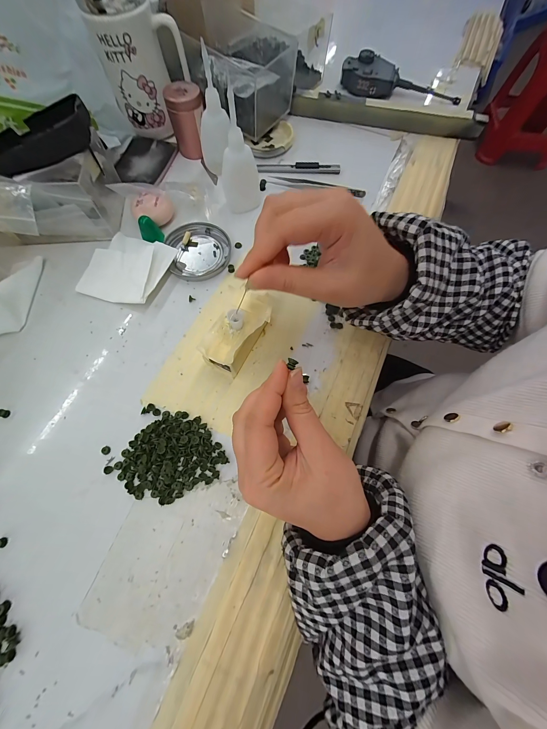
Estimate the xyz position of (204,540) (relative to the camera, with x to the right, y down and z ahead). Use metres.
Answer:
(-0.057, 0.143, 0.212)

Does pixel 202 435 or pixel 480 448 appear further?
pixel 202 435

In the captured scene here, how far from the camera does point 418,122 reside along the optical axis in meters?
0.38

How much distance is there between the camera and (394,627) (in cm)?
15.6

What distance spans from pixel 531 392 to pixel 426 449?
0.08 metres

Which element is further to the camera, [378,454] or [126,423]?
[378,454]

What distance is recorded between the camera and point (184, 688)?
0.18m

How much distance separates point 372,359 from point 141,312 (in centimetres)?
25.1

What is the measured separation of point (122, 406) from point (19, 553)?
133 mm

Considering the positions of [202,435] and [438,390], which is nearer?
[202,435]

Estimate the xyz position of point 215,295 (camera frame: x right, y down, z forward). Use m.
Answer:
(-0.066, -0.078, 0.291)

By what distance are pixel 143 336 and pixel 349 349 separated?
0.707ft

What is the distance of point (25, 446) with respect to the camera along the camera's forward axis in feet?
0.77

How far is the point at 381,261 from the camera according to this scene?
178 millimetres

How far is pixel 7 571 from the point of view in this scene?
20.4cm

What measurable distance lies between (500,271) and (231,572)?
349 mm

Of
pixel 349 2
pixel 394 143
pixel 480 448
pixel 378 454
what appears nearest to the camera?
pixel 480 448

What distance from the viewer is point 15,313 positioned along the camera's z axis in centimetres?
27.1

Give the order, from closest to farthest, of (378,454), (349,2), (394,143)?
(378,454), (394,143), (349,2)

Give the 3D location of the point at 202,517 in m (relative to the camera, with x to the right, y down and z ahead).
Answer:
(-0.060, 0.128, 0.217)

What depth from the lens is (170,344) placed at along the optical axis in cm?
27.0

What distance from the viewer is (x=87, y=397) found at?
251 millimetres

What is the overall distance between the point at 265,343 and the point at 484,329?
0.759 ft
